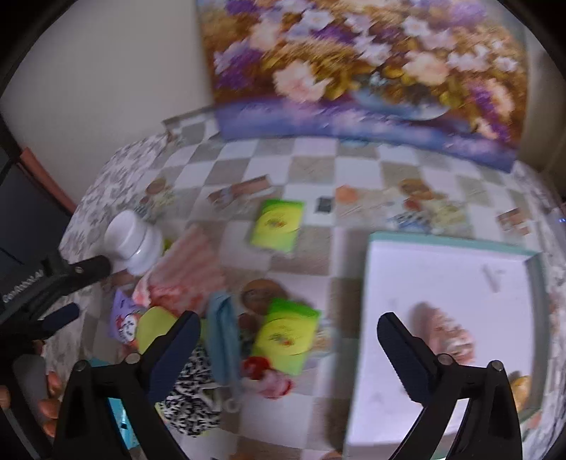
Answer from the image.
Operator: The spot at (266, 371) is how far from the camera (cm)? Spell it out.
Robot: Sixteen centimetres.
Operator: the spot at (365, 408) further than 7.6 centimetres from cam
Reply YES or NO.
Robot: YES.
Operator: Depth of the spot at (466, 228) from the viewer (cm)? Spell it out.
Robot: Twenty-two centimetres.
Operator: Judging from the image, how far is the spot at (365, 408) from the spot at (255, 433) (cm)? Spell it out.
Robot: Eleven centimetres.
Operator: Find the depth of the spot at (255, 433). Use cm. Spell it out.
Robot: Sixteen centimetres.
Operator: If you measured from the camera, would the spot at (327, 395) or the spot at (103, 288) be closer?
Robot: The spot at (327, 395).
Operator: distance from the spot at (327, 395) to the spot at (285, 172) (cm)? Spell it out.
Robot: Twenty-nine centimetres.
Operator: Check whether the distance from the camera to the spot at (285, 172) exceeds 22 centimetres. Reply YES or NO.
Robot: YES.
